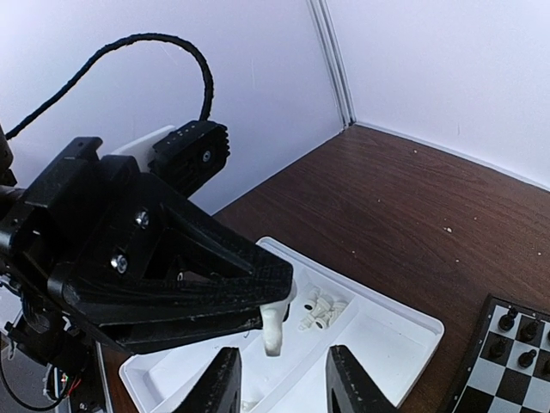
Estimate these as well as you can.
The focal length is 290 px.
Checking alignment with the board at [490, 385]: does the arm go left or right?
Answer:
Right.
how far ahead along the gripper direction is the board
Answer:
0.042 metres.
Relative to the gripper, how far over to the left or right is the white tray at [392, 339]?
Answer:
Right by 0.120 metres.
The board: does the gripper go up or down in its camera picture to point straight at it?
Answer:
Down.
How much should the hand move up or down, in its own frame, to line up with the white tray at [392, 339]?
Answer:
Down by 0.158 metres.
